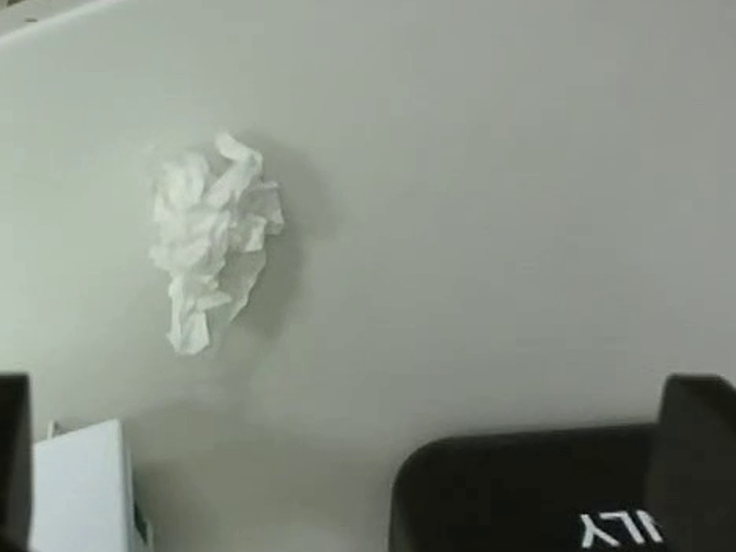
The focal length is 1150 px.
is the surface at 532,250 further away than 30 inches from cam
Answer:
no
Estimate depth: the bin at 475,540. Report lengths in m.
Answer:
about 0.457 meters
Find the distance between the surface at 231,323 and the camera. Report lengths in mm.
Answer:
about 491 millimeters
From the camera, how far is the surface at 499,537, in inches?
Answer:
about 18.0 inches
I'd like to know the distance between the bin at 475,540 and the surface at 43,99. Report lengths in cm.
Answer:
about 23.4 centimeters
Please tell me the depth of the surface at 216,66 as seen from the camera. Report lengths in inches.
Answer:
about 16.9 inches
